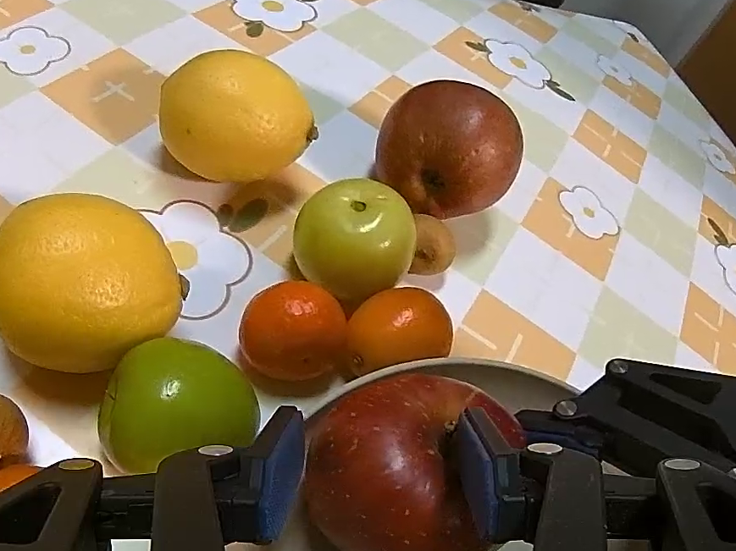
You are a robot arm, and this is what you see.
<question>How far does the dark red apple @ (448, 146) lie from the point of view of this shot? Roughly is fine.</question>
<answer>27 centimetres.</answer>
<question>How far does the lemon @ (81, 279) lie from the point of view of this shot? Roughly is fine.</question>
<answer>17 centimetres.</answer>
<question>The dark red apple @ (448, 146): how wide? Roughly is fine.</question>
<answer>7 centimetres.</answer>
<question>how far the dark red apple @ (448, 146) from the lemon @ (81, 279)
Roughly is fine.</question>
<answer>16 centimetres.</answer>
